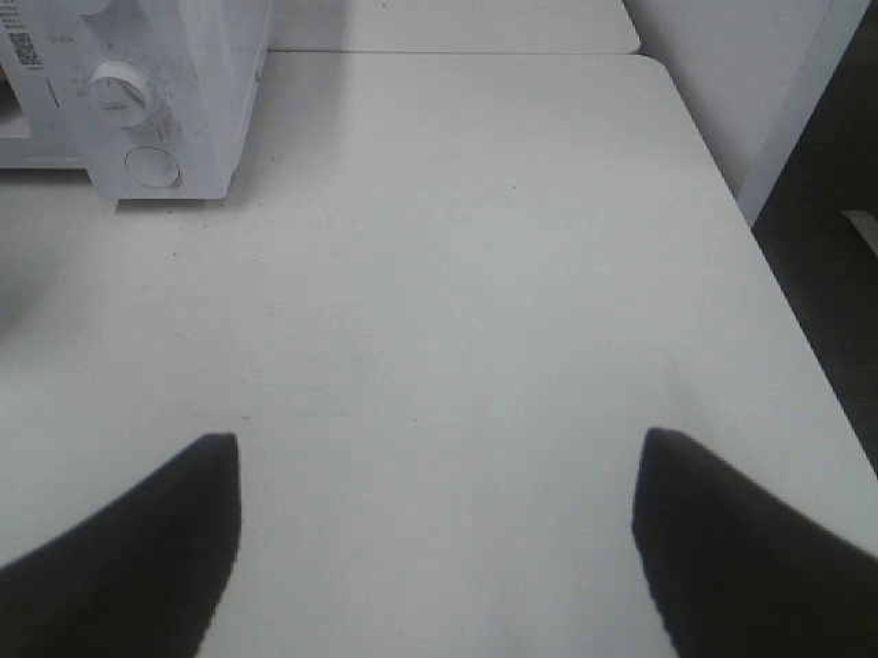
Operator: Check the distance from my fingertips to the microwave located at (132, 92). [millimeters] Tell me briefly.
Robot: The distance from the fingertips to the microwave located at (132, 92) is 392 mm.
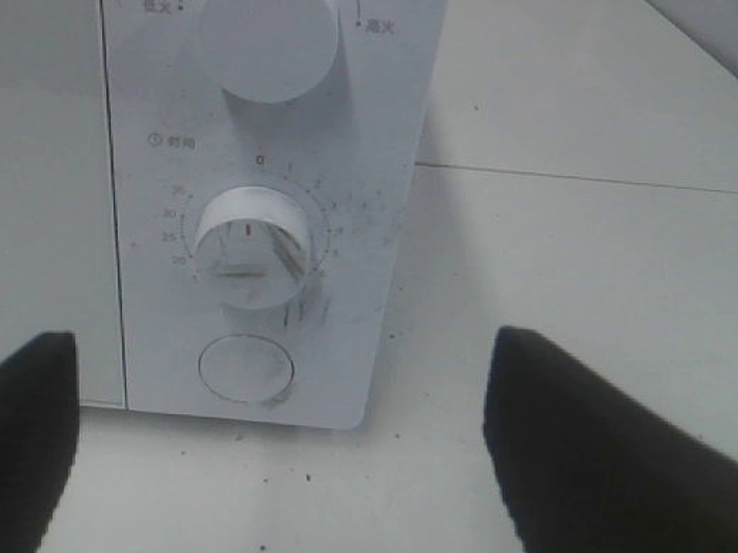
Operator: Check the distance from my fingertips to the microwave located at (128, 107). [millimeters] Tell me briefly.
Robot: The distance from the fingertips to the microwave located at (128, 107) is 117 mm.
